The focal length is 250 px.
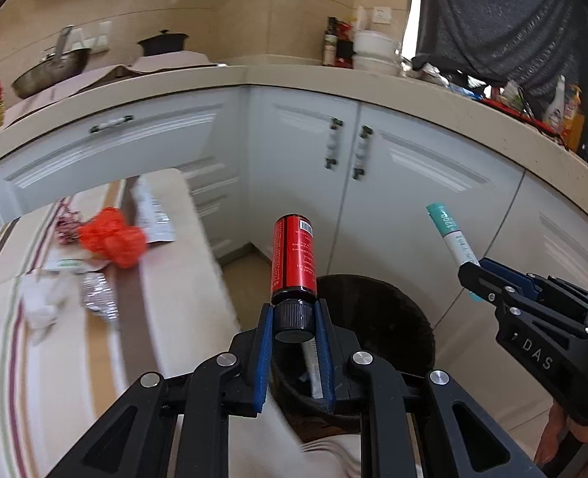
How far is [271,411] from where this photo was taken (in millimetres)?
123

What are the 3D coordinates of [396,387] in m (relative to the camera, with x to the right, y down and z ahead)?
(0.030, 0.044, 0.061)

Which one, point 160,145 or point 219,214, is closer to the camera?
point 160,145

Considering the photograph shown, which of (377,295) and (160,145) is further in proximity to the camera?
(160,145)

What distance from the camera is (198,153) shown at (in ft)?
2.260

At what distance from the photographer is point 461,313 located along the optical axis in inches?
17.36

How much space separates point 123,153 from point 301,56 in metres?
0.714

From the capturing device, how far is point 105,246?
0.573ft

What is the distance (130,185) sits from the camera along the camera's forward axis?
1.127 feet

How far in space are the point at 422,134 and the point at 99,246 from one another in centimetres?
49.2

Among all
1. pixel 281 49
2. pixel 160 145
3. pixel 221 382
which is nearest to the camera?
pixel 221 382

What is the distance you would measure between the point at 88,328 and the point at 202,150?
0.655 metres

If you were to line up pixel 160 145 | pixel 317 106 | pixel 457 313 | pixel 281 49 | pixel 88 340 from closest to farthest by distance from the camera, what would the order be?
pixel 88 340 < pixel 457 313 < pixel 317 106 < pixel 160 145 < pixel 281 49

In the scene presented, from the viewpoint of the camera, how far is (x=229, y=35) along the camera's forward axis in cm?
78.4

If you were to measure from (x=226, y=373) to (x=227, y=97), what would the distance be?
759mm

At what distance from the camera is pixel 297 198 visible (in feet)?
2.340

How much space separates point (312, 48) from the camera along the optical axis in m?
0.786

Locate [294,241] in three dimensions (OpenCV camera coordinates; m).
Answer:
(0.000, 0.002, 0.134)

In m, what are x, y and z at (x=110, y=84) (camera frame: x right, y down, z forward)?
(-0.425, -0.365, 0.387)

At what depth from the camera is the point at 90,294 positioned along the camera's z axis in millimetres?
157

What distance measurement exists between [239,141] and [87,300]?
71.4 cm

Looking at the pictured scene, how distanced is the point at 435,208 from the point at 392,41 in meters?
0.865

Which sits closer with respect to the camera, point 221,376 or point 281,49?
point 221,376
